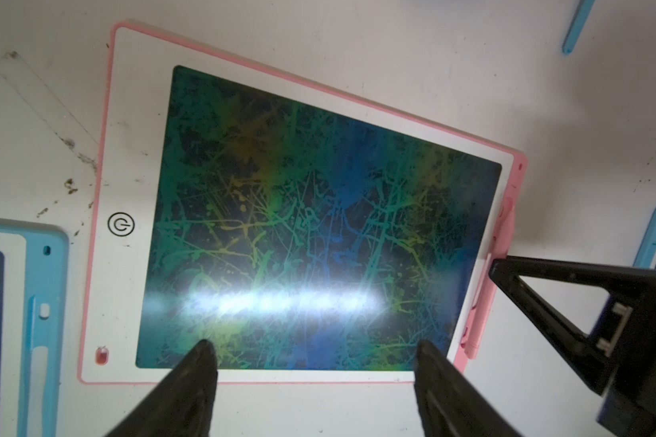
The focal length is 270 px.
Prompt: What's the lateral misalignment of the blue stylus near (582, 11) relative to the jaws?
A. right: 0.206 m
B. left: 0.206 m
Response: A.

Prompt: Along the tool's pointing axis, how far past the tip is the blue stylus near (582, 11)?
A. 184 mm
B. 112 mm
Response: A.

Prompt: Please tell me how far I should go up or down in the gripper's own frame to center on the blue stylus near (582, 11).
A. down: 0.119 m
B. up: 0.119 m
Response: B.

